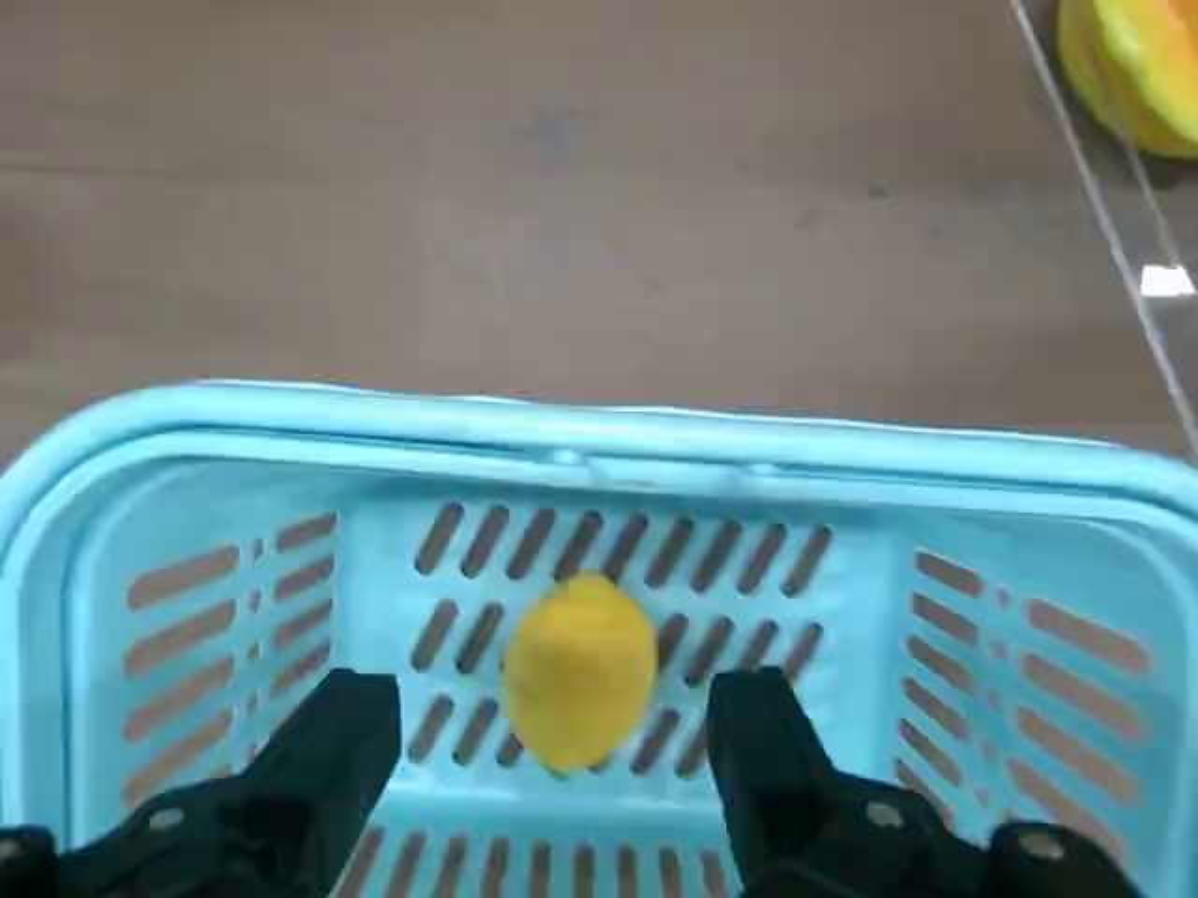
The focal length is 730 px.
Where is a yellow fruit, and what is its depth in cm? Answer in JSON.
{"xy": [579, 668], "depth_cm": 29.3}
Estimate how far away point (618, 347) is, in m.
0.339
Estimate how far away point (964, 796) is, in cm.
27.8
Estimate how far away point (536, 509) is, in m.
0.343
